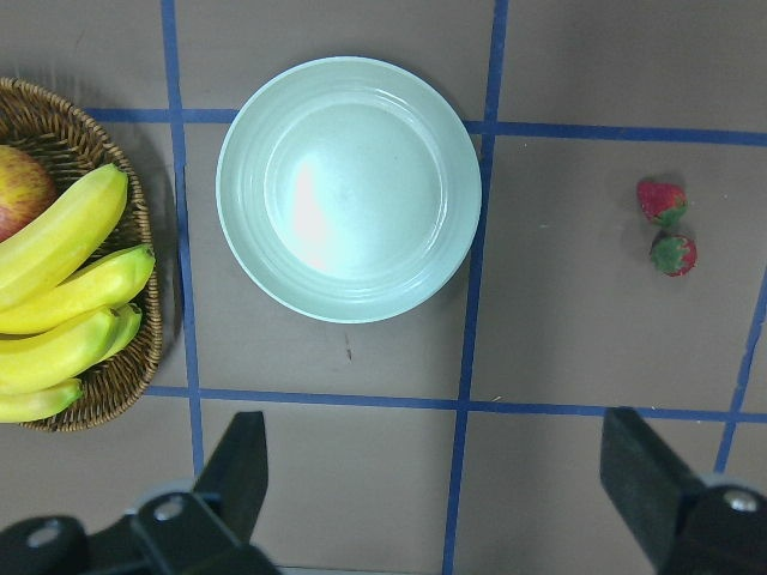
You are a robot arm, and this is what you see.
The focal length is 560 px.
[request] Would a photo of the plate seen at (350, 191) taken from the same distance as one of the small red strawberry seen at (662, 200) show it larger?
[reply] Yes.
[request] A crop window starts centred on the image; to bring it closer to the small red strawberry seen at (662, 200), should it slide left or right?
[reply] Right.
[request] If you rescaled a life-size picture of the plate seen at (350, 191) to the real size of the small red strawberry seen at (662, 200), would it get bigger?
[reply] No.
